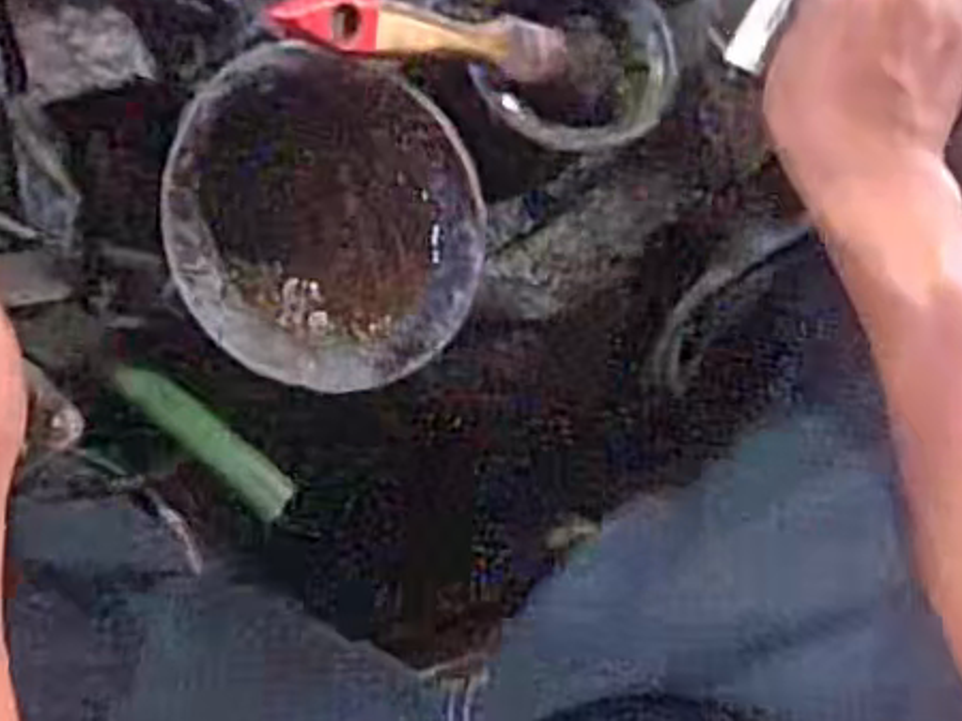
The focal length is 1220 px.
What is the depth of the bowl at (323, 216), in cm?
46.9
